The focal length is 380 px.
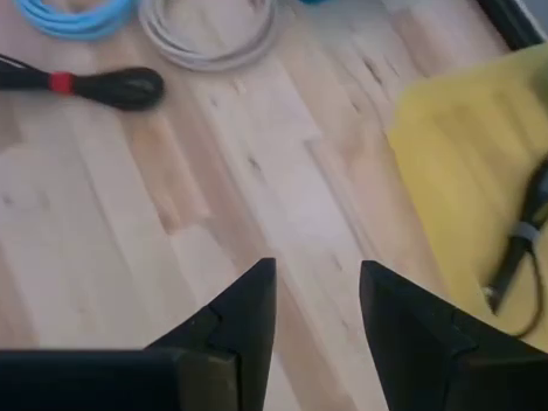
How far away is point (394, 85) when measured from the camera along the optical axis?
0.389 meters

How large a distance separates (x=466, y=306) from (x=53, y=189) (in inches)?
15.37

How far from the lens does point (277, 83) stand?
390mm

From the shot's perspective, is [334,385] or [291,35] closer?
[334,385]

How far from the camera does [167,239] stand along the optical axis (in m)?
0.353

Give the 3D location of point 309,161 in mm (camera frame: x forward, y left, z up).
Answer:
(370, -35, 43)

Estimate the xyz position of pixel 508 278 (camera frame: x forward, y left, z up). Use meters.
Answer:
(0.327, -0.209, -0.065)

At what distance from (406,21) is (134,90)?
0.965ft

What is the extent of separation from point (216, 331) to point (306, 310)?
0.287m

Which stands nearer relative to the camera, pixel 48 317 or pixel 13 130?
pixel 48 317

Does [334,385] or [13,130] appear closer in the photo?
[334,385]

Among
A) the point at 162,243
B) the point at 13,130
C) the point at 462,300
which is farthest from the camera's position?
the point at 13,130

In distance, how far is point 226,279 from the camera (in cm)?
34.5

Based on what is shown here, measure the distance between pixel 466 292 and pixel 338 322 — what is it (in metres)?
0.111

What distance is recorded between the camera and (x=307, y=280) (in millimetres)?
344

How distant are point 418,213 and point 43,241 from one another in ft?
1.155

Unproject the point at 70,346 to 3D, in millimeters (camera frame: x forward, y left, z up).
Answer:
(332, 178, -124)

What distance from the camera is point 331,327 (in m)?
0.335

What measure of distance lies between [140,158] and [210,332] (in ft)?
1.107

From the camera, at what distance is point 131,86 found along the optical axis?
375 millimetres

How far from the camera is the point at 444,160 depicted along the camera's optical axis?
37.0 centimetres

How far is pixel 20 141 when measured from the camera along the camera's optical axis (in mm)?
376

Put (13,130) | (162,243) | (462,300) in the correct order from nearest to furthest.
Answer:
(462,300) < (162,243) < (13,130)
